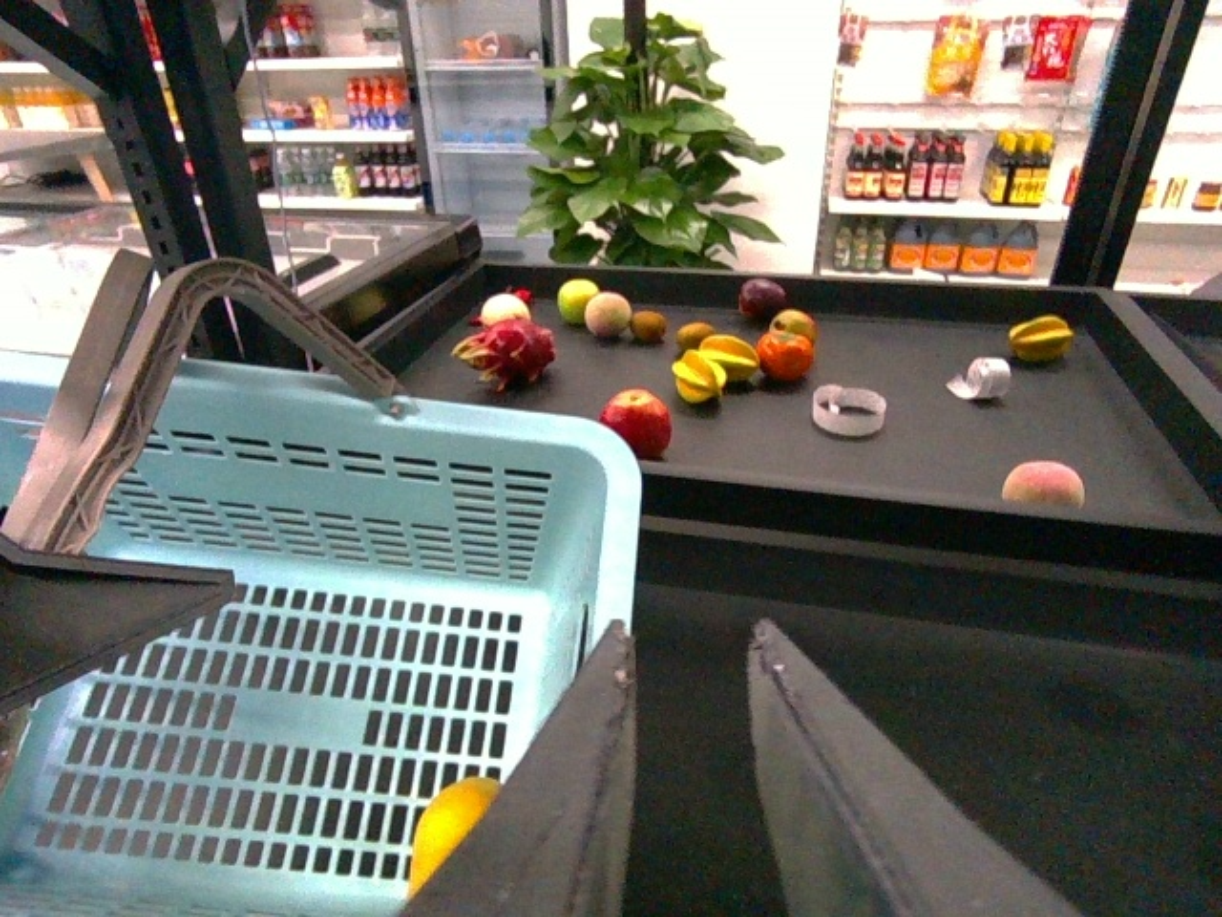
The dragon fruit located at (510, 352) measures 3.6in across.
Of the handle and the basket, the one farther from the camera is the basket.
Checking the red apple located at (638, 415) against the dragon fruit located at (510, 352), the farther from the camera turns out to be the dragon fruit.
